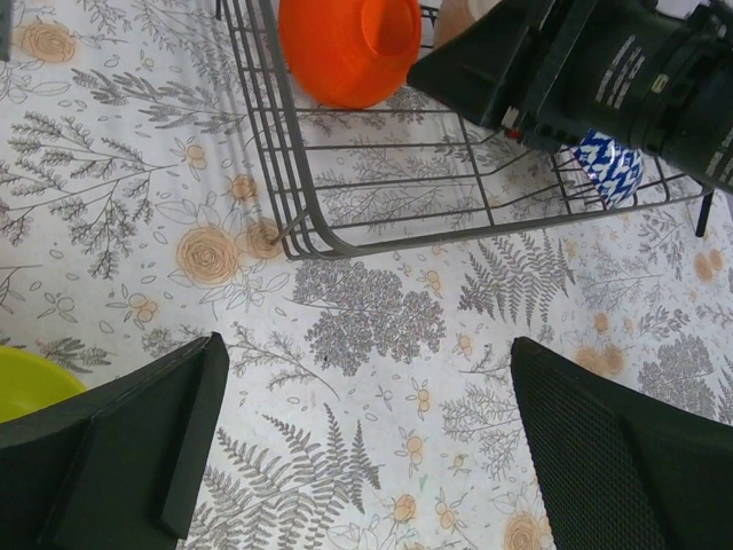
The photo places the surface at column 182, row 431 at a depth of 0.114 m.
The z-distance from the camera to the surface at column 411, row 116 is 0.436 m.
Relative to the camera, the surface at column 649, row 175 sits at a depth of 0.605 m.
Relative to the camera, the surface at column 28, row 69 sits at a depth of 0.294 m.
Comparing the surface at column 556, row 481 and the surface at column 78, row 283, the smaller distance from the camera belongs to the surface at column 556, row 481.
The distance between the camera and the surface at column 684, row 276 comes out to 0.594 m.
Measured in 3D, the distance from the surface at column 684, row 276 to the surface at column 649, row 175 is 0.131 m.
